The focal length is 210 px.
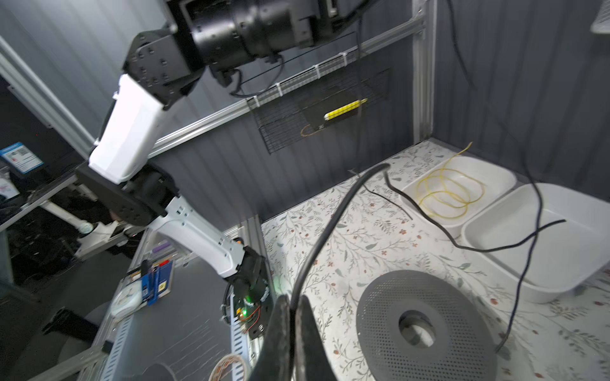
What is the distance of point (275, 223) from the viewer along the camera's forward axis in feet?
2.524

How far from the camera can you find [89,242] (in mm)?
1026

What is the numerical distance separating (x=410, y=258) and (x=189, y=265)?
699 mm

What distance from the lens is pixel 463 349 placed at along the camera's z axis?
0.322 meters

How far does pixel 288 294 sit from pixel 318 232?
0.195m

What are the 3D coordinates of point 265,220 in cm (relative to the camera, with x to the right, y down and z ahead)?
(-11.5, 13.2, 86.8)

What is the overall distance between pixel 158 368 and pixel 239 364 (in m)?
0.229

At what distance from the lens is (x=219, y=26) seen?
208 millimetres

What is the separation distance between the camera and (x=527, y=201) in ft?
1.598

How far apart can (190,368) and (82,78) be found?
0.693 metres

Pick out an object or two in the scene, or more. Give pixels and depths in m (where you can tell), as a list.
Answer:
- cable (329, 224)
- spool (463, 329): 0.337 m

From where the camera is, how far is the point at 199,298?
0.639 m

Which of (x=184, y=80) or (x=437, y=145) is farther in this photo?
(x=437, y=145)

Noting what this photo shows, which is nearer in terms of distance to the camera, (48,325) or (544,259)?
(544,259)

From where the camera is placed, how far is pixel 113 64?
513 millimetres

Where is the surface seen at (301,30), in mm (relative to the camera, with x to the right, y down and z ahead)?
(7, -125, 184)

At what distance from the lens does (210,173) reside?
71.2 cm

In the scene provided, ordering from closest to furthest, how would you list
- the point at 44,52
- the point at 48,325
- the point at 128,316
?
the point at 44,52 < the point at 128,316 < the point at 48,325
